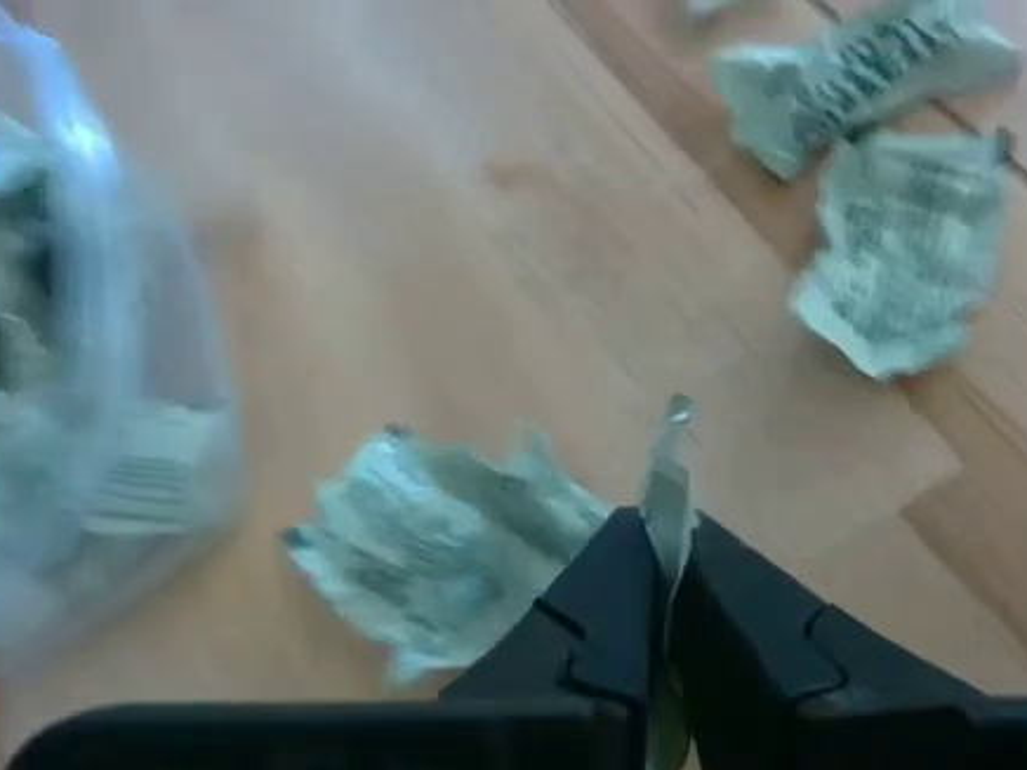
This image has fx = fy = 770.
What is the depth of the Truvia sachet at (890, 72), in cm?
14.1
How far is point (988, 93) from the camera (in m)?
0.149
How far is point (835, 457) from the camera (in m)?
0.130
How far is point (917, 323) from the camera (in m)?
0.131
